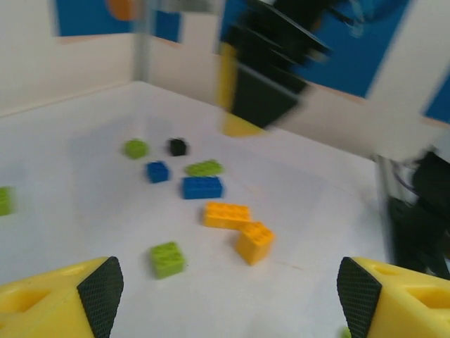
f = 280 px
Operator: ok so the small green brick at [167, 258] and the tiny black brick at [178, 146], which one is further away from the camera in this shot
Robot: tiny black brick
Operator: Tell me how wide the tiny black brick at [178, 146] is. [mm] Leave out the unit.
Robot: 40
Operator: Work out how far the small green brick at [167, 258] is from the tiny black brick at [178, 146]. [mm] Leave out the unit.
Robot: 253
